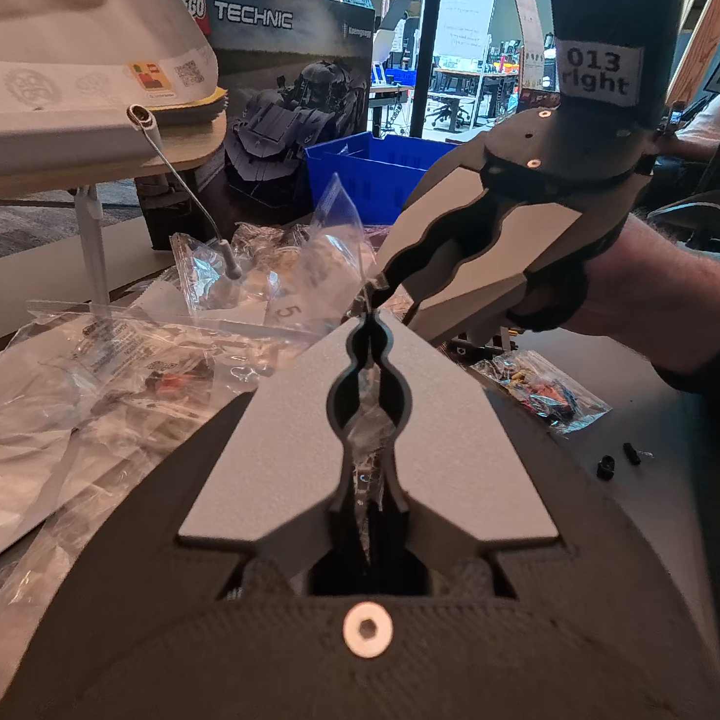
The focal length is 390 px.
**Of the instruction booklet near (29, 13) and the surface at (257, 23), which one is farther from the camera?
(A) the instruction booklet near (29, 13)
(B) the surface at (257, 23)**
(B) the surface at (257, 23)

**Which one is closer up, the surface at (31, 454) or the surface at (379, 314)?
(A) the surface at (379, 314)
(B) the surface at (31, 454)**
(A) the surface at (379, 314)

**What's the length of the vector from the instruction booklet near (29, 13) to the surface at (229, 375)?
(A) 7.9 inches
(B) 16.2 inches**
(A) 7.9 inches

**What's the camera depth reading for the surface at (526, 318)?
(A) 3.7 inches
(B) 1.8 inches
(C) 16.1 inches
(D) 7.7 inches**
(D) 7.7 inches

